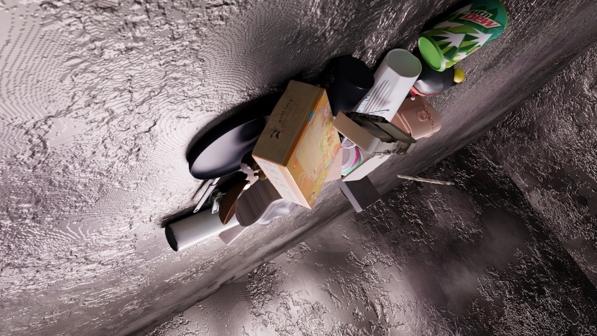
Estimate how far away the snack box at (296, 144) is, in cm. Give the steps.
Opposite edges: (325, 89), (276, 190)
Physical size across the view ~ 19.2 cm
Size in pixels = sqrt((325 - 276)**2 + (190 - 89)**2) = 112 px
Focal length ~ 430 px
Depth = focal length * physical size / size in pixels = 430 * 19.2 / 112 = 73.7 cm
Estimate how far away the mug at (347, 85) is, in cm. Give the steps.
Opposite edges: (371, 70), (332, 114)
Physical size across the view ~ 10.2 cm
Size in pixels = sqrt((371 - 332)**2 + (114 - 70)**2) = 59 px
Depth = focal length * physical size / size in pixels = 430 * 10.2 / 59 = 74.3 cm
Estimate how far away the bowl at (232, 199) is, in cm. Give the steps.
Opposite edges: (246, 179), (222, 224)
Physical size across the view ~ 11.5 cm
Size in pixels = sqrt((246 - 222)**2 + (224 - 179)**2) = 51 px
Depth = focal length * physical size / size in pixels = 430 * 11.5 / 51 = 97.0 cm
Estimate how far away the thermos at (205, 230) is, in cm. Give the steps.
Opposite edges: (168, 243), (234, 215)
Physical size across the view ~ 17.5 cm
Size in pixels = sqrt((234 - 168)**2 + (243 - 215)**2) = 72 px
Depth = focal length * physical size / size in pixels = 430 * 17.5 / 72 = 104.5 cm
